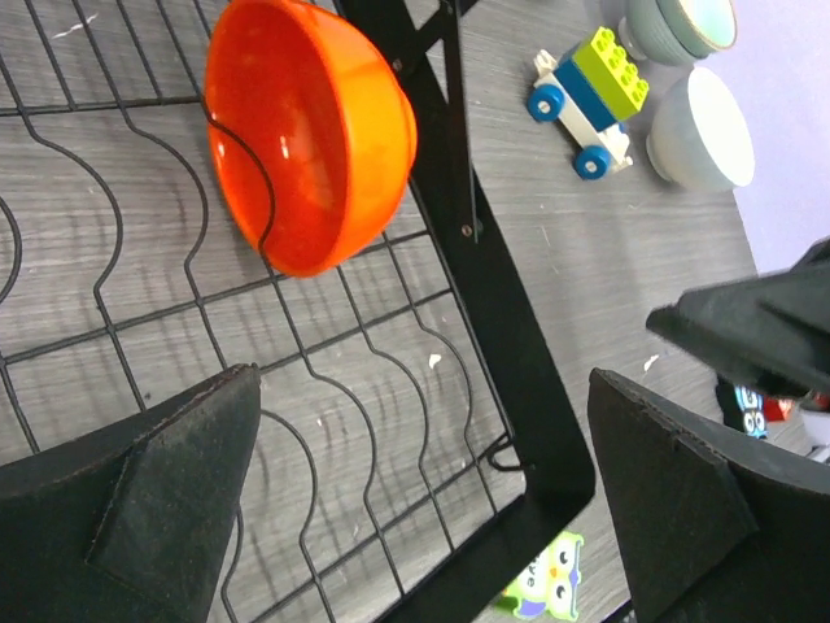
Q1. My fingers vs the dish rack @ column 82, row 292: how far apart, left to right?
A1. Left 14.1 centimetres.

Q2. how far in front of the tool tip is the orange bowl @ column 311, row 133, along the approach
A2. 15.2 centimetres.

Q3. How far from the camera would you say the dish rack is?
A3. 22.8 centimetres.

Q4. The orange bowl sits on which side of the fingers, left or right?
A4. Left.

